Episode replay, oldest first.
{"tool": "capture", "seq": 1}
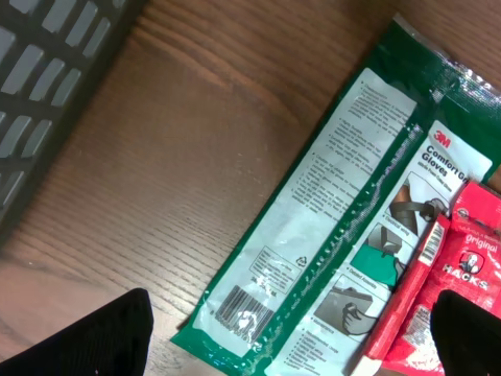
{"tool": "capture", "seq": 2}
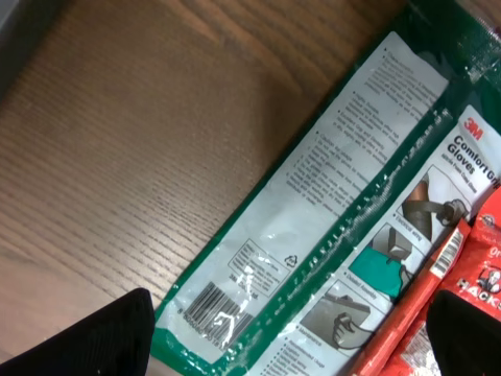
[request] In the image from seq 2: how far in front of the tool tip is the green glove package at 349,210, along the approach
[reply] 115 mm
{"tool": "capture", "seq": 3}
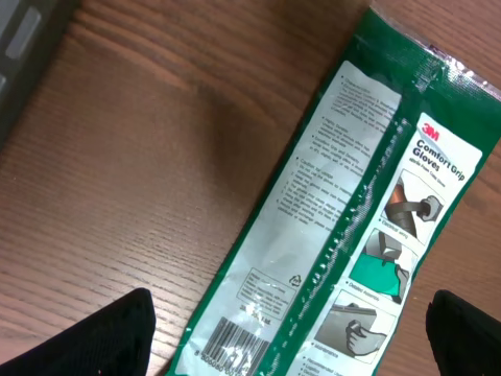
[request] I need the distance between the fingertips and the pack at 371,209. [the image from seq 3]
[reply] 151 mm
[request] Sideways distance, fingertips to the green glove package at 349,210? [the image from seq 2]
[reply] right 38 mm
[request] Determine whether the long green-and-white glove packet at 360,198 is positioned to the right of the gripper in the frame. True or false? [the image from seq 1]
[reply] true
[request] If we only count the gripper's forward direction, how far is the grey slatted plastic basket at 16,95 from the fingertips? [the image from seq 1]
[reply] 99 mm
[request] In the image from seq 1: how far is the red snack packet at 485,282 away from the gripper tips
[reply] 215 mm
